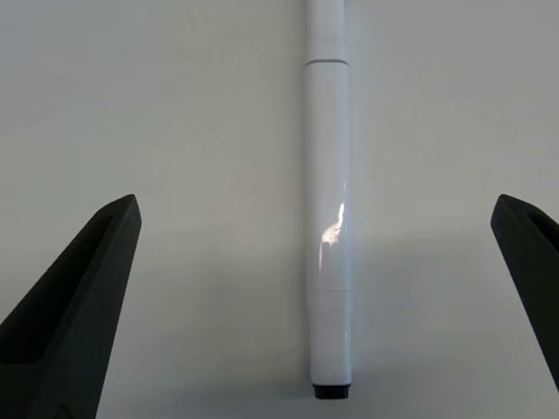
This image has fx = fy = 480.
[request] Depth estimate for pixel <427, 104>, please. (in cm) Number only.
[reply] 19.6
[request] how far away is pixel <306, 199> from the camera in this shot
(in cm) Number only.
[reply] 19.0
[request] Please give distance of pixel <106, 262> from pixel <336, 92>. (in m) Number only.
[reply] 0.128
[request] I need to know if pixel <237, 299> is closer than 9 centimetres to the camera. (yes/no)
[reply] No.
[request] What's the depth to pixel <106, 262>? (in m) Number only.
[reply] 0.098
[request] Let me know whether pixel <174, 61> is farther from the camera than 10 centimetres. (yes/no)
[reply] Yes.
